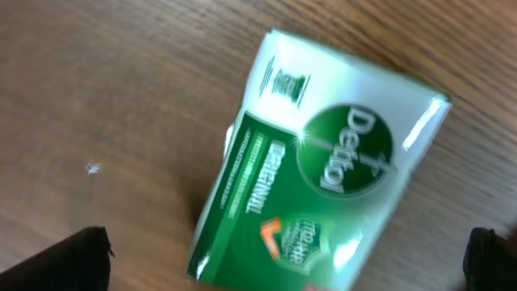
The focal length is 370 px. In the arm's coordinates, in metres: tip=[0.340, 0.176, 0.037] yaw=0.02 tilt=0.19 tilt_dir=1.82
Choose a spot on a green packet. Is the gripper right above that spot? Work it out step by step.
Green packet: at (338, 121)
Spot straight below the gripper: (289, 205)
Offset right in the image ≈ 0.014 m
Offset up in the image ≈ 0.028 m
Image right, in the arm's axes = (cos(yaw), sin(yaw)) = (cos(0.02), sin(0.02)) = (1.000, 0.020)
Image up, in the arm's axes = (-sin(yaw), cos(yaw)) = (-0.020, 1.000)
Move = offset right · image right + offset up · image up = 0.014 · (1.000, 0.020) + 0.028 · (-0.020, 1.000) = (0.013, 0.028) m
New position = tip + move = (0.340, 0.176) + (0.013, 0.028) = (0.353, 0.204) m
Distance to move = √(0.013² + 0.028²) = 0.031 m
Lined up (within 0.02 m)? 0.031 ≥ 0.02, so no
